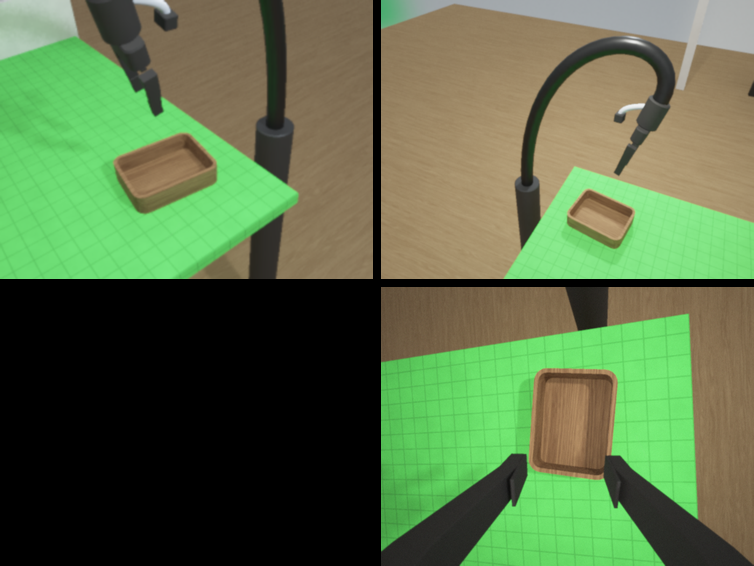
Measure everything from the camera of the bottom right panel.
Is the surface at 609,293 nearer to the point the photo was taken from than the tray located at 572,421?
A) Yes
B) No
B) No
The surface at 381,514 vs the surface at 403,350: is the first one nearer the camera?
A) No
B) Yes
B) Yes
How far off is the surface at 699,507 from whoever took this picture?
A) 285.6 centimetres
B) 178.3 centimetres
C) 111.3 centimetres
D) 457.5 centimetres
C) 111.3 centimetres
